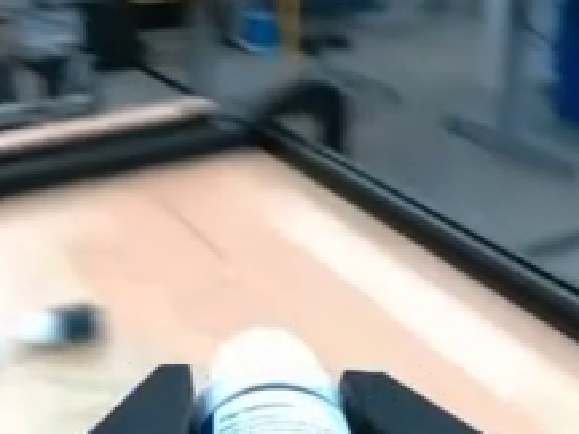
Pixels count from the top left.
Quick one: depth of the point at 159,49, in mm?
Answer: approx. 3958 millimeters
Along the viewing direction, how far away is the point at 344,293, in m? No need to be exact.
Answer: approx. 0.51 meters
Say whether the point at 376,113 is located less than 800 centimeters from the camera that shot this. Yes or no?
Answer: yes
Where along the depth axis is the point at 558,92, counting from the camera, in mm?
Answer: approx. 3449 millimeters
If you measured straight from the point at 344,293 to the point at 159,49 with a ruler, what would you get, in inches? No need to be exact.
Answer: approx. 142 inches
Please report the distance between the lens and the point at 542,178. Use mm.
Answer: approx. 3008 millimeters
